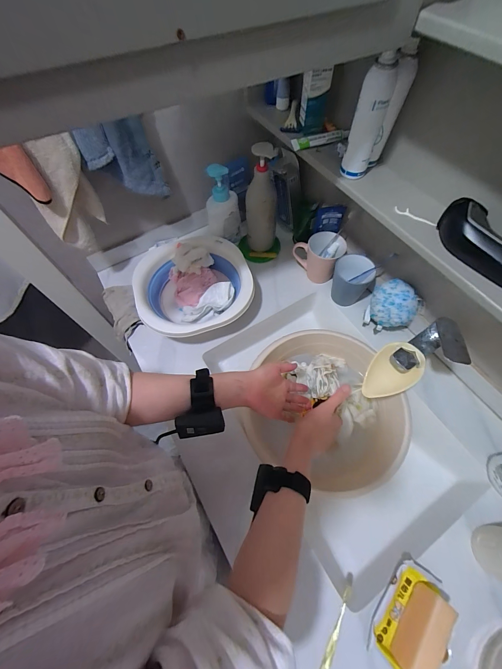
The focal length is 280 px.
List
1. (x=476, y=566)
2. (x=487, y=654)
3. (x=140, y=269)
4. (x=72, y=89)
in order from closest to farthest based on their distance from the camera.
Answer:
(x=72, y=89) → (x=487, y=654) → (x=476, y=566) → (x=140, y=269)

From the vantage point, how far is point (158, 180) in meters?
0.63

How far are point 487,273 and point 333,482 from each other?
47.6 centimetres

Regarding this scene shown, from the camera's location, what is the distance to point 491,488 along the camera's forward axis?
517mm

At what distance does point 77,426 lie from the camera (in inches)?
11.64

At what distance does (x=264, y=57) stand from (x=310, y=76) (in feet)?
0.99

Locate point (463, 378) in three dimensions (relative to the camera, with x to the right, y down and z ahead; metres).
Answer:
(0.461, 0.096, 0.599)

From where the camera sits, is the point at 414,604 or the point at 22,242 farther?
the point at 22,242

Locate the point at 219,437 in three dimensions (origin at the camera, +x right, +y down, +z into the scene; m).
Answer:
(-0.073, 0.239, 0.640)

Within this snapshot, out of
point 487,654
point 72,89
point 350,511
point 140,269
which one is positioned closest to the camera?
point 72,89

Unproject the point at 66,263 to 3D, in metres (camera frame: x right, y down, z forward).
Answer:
(-0.489, -0.188, 0.731)

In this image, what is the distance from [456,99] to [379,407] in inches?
22.53

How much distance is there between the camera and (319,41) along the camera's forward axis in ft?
0.91

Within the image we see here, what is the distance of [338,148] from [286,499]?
61.4 cm

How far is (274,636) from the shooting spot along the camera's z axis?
0.25 meters

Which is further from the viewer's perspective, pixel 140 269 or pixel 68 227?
pixel 140 269

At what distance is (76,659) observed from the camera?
16.9 centimetres

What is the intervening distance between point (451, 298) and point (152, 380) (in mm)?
607

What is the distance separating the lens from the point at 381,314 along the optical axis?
60.6cm

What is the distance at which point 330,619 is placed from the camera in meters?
0.47

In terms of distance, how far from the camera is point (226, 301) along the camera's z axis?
2.152ft

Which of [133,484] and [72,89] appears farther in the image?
[133,484]

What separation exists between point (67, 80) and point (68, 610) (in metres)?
0.38
